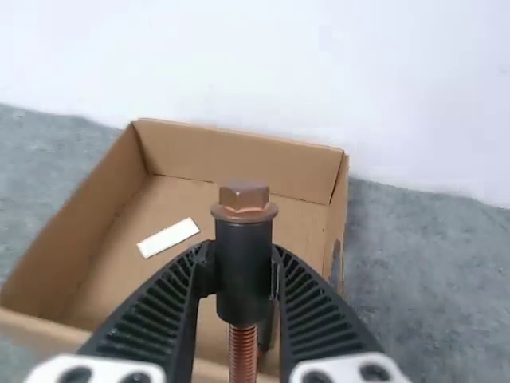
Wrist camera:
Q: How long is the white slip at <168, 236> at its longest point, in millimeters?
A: 52mm.
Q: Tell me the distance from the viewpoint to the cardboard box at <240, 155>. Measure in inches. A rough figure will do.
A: I'd estimate 12in.
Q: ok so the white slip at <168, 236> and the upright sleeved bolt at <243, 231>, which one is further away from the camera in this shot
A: The more distant is the white slip.
